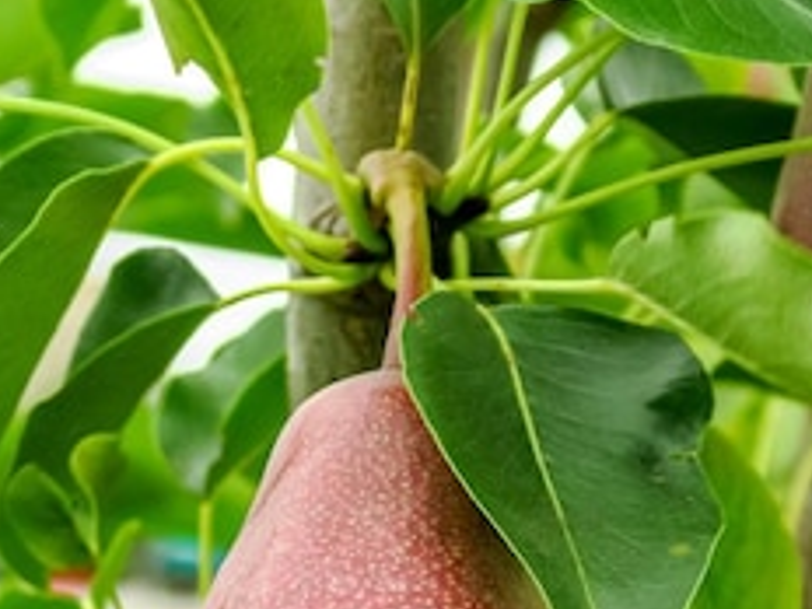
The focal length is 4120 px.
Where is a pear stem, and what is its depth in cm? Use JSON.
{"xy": [404, 229], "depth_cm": 64.1}
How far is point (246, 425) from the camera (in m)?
0.745
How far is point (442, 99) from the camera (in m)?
0.695
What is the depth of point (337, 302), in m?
0.677
